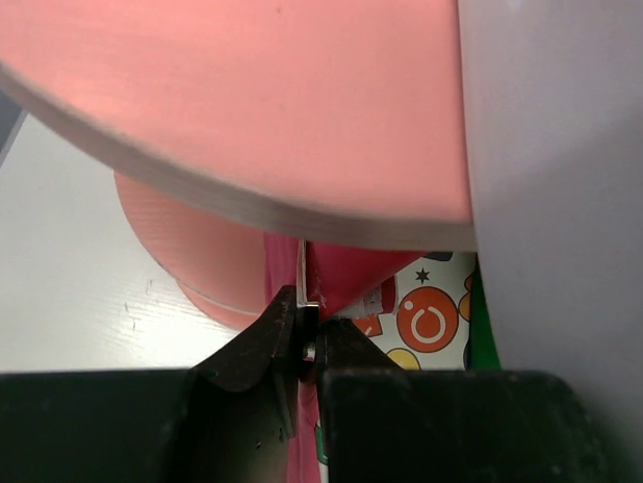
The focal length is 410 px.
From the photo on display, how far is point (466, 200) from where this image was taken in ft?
0.184

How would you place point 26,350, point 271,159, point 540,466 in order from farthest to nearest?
1. point 26,350
2. point 271,159
3. point 540,466

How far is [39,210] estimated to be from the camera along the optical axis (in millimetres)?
381

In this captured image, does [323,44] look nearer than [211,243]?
Yes

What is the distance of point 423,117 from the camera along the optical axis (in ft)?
0.184

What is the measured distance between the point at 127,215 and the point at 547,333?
0.201m

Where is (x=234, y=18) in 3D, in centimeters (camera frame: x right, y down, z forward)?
(-1.1, -2.9, 5.3)

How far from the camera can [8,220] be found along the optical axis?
0.374 m

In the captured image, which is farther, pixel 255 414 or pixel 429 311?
pixel 429 311

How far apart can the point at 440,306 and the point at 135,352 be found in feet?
0.997

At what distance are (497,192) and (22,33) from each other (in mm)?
61

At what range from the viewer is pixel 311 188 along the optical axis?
5.0cm

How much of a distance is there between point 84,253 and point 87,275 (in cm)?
2.1

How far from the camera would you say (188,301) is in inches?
15.17

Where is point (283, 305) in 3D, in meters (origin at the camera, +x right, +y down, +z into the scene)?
(-0.011, 0.019, 0.120)

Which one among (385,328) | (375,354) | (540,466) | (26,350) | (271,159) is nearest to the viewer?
(540,466)

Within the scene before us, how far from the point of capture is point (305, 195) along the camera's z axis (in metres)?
0.050

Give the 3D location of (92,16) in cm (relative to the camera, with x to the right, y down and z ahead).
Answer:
(-2.8, -2.7, 5.0)

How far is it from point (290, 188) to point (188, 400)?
0.026m

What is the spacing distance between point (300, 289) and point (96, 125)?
0.266 ft

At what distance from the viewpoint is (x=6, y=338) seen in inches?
13.72

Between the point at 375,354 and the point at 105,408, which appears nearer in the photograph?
the point at 105,408

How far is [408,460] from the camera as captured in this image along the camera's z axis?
29 millimetres
